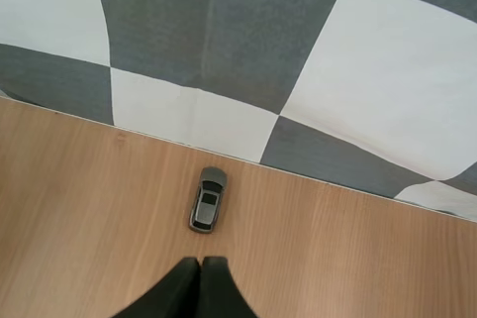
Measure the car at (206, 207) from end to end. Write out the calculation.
Real size ≈ 6.7 cm
Edges: (200, 232), (216, 167)
Size in the image = √((216 - 200)² + (232 - 167)²) = 67 px
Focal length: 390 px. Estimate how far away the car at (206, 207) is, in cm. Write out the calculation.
Depth = focal length · real size / size in the image = 390 · 6.7 / 67 = 39.0 cm
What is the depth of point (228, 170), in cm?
40.7
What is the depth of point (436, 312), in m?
0.40
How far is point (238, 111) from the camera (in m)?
0.36
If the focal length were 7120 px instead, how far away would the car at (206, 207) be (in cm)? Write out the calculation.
Depth = focal length · real size / size in the image = 7120 · 6.7 / 67 = 712.0 cm
